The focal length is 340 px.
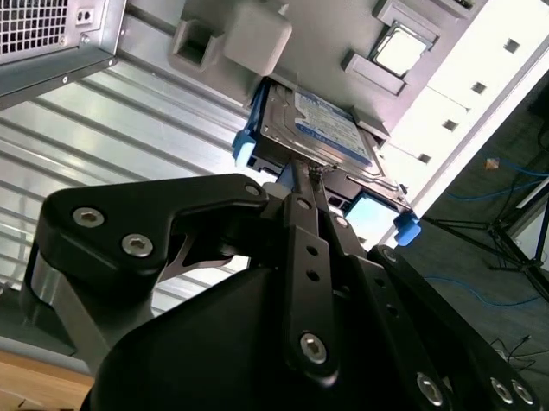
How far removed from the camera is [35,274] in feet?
0.256

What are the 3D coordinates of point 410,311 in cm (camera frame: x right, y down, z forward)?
(4.1, 3.2, 10.2)

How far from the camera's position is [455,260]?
4.607ft

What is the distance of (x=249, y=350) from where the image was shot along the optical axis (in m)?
0.066

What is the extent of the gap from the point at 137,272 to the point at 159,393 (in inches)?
0.96

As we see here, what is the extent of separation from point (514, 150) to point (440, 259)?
19.67 inches

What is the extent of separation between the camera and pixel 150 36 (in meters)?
0.298

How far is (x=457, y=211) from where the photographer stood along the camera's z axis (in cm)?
128.3

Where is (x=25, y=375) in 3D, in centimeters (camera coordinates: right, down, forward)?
(-57.6, 39.3, 78.6)

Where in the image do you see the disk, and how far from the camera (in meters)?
(322,127), 0.237 meters

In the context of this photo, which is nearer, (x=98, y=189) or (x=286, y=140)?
(x=98, y=189)

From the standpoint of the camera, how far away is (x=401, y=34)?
0.895ft

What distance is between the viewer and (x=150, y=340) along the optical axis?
59mm

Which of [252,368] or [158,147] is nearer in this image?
[252,368]

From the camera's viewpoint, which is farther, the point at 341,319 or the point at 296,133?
the point at 296,133

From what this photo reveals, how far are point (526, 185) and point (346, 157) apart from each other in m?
1.301

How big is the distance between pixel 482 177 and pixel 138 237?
137.8 centimetres

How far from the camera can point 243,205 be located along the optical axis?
0.105 meters
